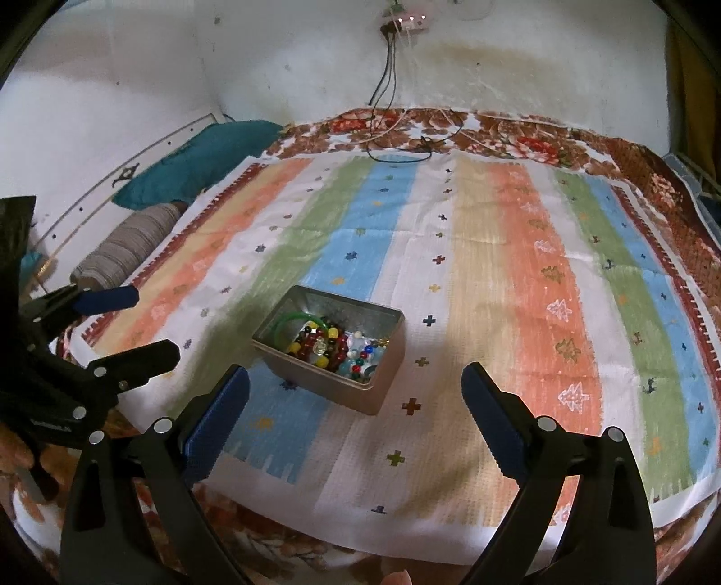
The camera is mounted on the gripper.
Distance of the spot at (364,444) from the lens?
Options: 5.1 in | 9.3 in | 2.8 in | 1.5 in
9.3 in
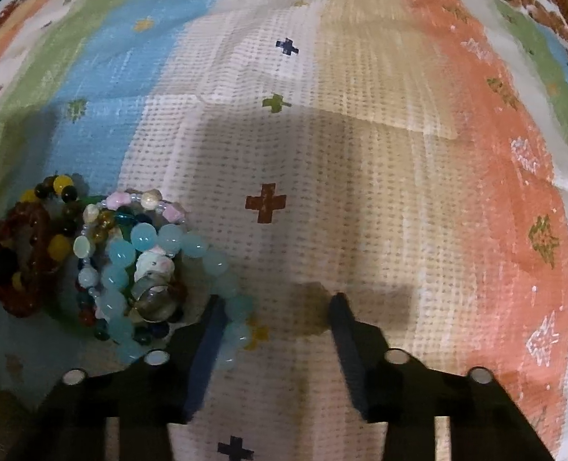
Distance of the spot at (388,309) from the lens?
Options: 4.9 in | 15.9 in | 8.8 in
4.9 in
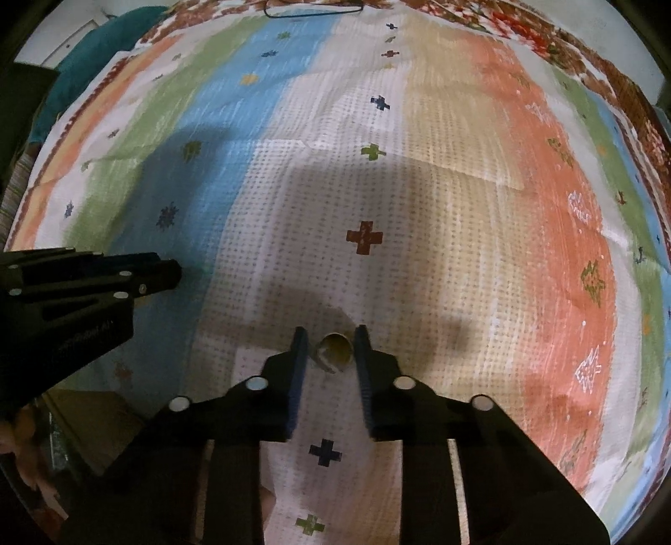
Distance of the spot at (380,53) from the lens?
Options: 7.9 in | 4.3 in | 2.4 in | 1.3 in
7.9 in
